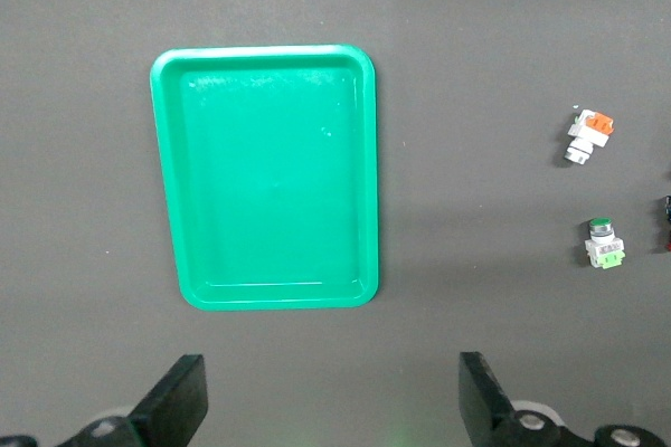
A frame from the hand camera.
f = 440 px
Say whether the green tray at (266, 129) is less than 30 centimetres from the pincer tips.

No

